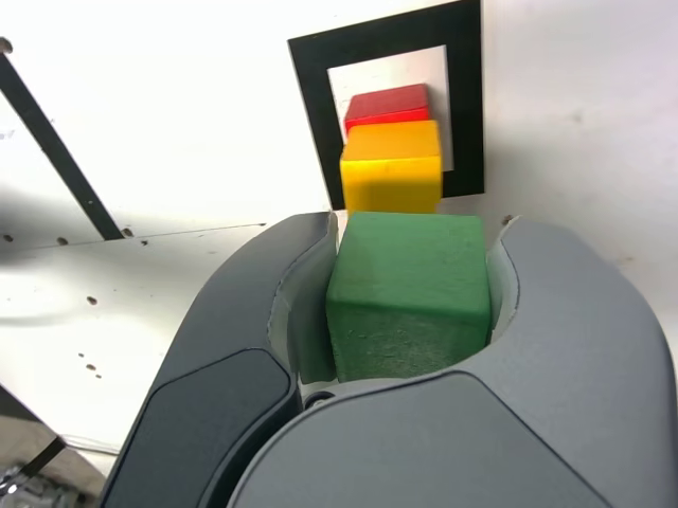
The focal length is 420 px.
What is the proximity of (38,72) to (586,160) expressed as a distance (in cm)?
32.5

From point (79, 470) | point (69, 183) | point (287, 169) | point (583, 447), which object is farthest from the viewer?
point (79, 470)

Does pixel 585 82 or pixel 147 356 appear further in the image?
pixel 147 356

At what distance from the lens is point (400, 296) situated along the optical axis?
103 millimetres

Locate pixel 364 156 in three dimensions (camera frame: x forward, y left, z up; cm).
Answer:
(16.9, -1.2, 4.0)

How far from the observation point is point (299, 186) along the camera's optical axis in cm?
26.8

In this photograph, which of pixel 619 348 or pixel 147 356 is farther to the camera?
pixel 147 356

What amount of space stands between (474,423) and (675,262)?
284 millimetres

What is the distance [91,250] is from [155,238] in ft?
0.21

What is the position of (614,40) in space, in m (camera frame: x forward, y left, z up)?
(0.193, -0.132, 0.101)

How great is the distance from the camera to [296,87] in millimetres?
230

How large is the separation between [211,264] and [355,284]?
238 mm

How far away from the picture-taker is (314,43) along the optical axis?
0.21m

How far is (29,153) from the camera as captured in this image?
28.5cm

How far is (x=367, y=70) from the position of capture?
0.716 ft

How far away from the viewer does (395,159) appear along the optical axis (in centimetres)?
16.2

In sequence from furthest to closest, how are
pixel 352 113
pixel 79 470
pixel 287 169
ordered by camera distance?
1. pixel 79 470
2. pixel 287 169
3. pixel 352 113

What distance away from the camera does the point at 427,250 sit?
0.11 m

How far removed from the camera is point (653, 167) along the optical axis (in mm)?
226

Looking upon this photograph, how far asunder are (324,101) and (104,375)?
39.9cm

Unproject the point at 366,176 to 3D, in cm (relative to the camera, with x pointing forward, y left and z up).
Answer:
(16.8, -1.2, 3.2)

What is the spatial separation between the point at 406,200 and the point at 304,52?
107 millimetres

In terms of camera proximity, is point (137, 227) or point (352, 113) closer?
point (352, 113)
